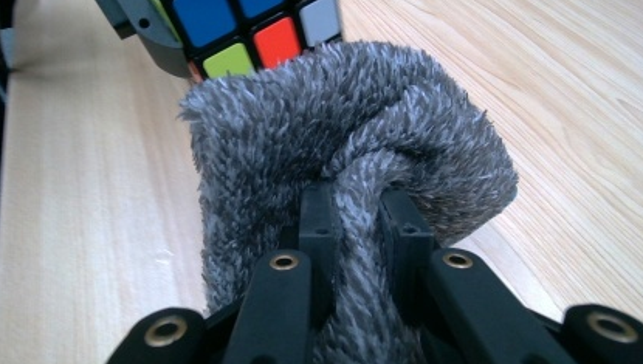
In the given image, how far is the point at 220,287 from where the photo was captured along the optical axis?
0.301ft

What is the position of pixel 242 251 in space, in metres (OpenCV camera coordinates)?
(-0.021, 0.019, 0.091)

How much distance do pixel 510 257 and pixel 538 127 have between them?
109 millimetres

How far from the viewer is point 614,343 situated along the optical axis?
0.051 meters

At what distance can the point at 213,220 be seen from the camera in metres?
0.089

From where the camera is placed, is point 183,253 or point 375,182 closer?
point 375,182

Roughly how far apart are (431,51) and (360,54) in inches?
8.82

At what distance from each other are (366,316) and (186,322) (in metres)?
0.038

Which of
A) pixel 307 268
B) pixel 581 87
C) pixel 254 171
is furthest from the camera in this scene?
pixel 581 87

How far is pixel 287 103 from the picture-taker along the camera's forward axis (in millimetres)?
86

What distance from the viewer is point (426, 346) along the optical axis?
2.72 inches

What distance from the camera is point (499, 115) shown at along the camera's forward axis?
0.799 ft

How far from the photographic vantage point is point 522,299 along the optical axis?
170mm

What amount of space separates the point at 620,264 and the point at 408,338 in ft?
0.584

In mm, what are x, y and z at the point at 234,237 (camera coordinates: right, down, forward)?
(-23, 15, 90)

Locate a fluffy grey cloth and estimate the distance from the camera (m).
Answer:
(344, 143), 0.094 m

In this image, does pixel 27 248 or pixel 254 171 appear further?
pixel 27 248

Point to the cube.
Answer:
(251, 27)

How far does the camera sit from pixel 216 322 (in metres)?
0.064
